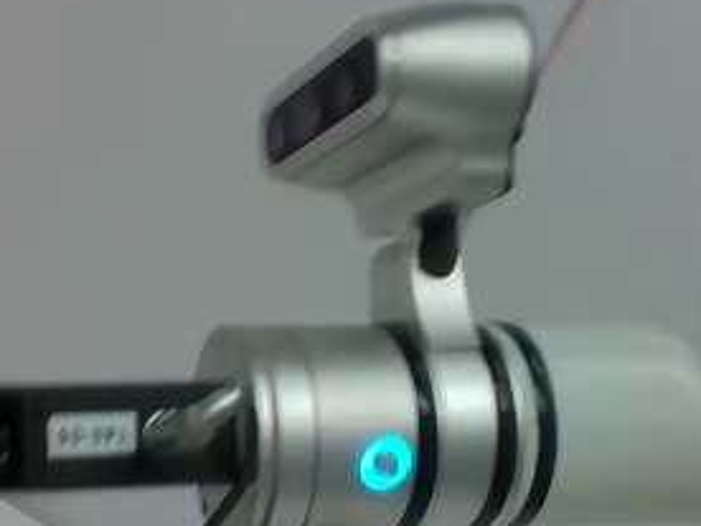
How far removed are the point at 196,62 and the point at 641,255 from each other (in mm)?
283

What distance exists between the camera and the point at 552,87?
0.859 m

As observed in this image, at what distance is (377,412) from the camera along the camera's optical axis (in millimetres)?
440

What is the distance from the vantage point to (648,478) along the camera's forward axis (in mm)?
464

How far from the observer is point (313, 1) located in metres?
0.903

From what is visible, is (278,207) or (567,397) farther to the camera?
(278,207)

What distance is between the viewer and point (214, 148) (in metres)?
0.905

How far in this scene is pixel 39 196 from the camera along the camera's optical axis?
3.055 ft

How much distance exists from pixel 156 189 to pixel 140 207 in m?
0.014

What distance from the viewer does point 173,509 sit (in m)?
0.882

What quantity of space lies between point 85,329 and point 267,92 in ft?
0.579

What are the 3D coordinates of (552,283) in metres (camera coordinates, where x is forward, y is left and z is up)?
(0.843, -0.109, -0.011)

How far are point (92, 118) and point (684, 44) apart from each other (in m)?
0.344

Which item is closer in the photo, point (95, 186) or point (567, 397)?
point (567, 397)

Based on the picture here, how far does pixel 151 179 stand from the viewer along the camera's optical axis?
0.913 m

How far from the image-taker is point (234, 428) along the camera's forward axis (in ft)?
1.431

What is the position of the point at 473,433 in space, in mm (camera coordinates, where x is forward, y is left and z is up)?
(445, -35, -49)

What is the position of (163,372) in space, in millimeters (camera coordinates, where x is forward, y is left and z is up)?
(895, 109, -64)

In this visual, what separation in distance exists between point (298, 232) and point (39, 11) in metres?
0.220

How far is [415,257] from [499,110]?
53mm

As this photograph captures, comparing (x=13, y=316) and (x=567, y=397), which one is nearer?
(x=567, y=397)
